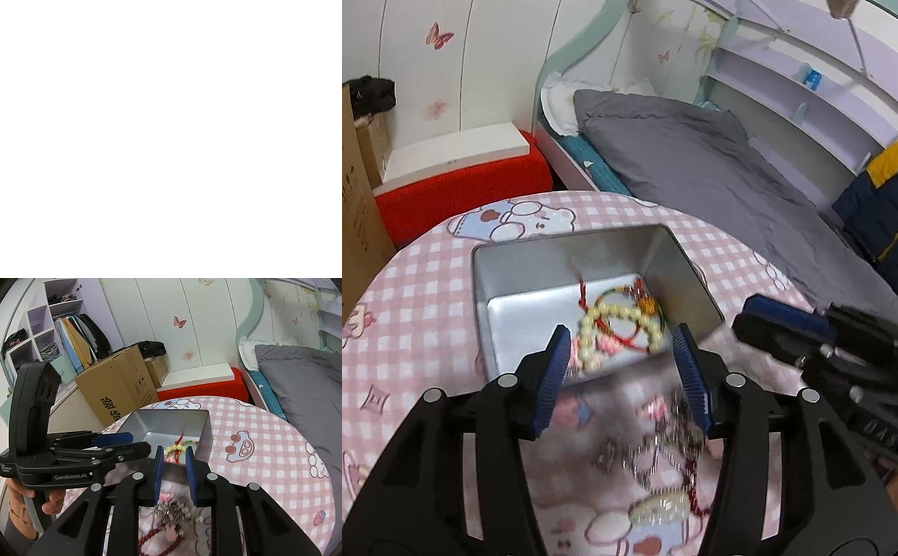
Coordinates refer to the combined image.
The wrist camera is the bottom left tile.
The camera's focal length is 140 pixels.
| the point at (x=103, y=309) distance from lens | 95 cm |
| more distant: the point at (x=267, y=468) or the pink checked tablecloth @ (x=263, y=449) | the pink checked tablecloth @ (x=263, y=449) |
| camera distance the point at (x=76, y=390) minus the point at (x=273, y=421) | 64 cm |
